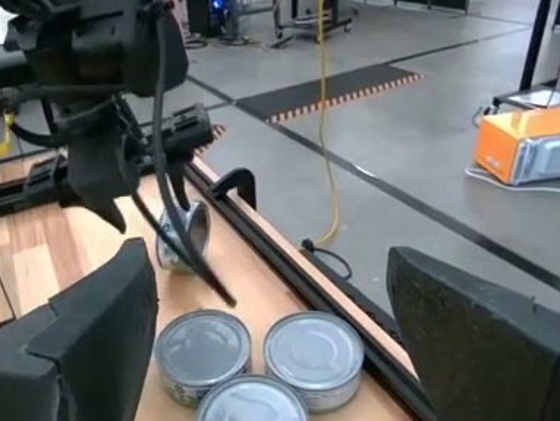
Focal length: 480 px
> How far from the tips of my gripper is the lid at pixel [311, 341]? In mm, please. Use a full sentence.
From the end effector fingertips to the lid at pixel [311, 341] it is 340 mm.
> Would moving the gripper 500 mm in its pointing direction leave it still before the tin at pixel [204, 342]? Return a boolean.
false
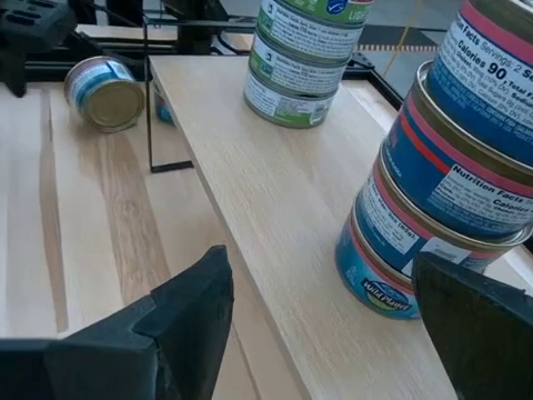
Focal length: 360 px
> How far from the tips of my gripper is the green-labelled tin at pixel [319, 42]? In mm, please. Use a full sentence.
From the end effector fingertips to the green-labelled tin at pixel [319, 42] it is 211 mm.
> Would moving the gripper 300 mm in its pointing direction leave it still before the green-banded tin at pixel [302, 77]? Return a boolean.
false
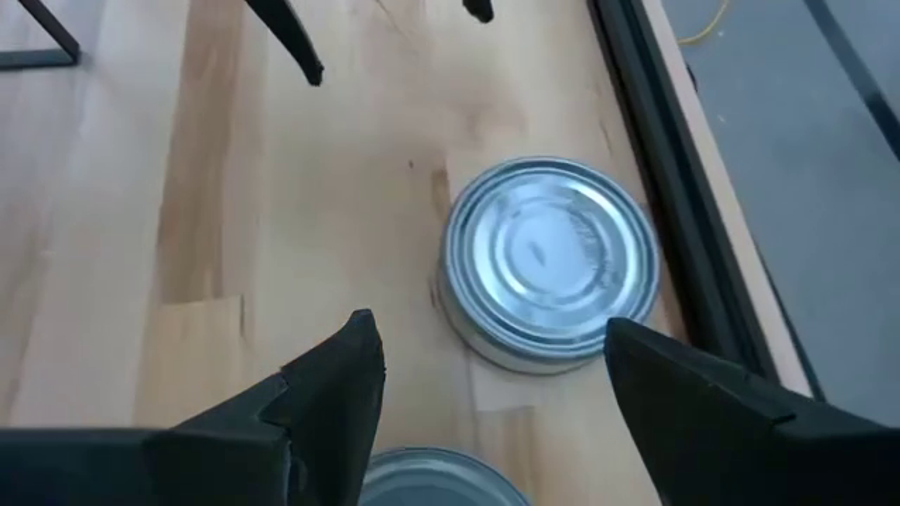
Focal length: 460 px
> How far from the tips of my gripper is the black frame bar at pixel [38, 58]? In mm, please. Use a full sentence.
From the end effector fingertips to the black frame bar at pixel [38, 58] it is 279 mm.
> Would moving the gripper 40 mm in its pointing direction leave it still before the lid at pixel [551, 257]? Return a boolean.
true
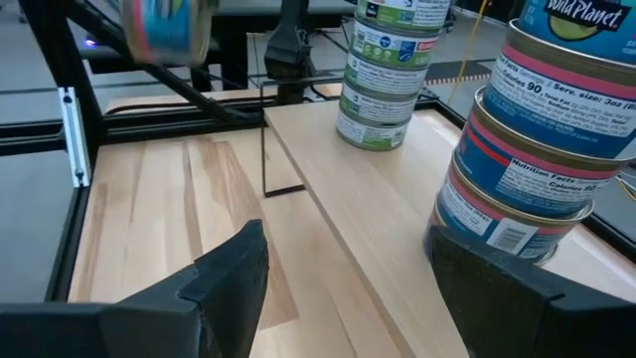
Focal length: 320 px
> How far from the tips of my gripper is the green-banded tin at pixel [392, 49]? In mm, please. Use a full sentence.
From the end effector fingertips to the green-banded tin at pixel [392, 49] it is 235 mm.
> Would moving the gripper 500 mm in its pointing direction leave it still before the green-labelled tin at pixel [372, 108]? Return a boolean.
false
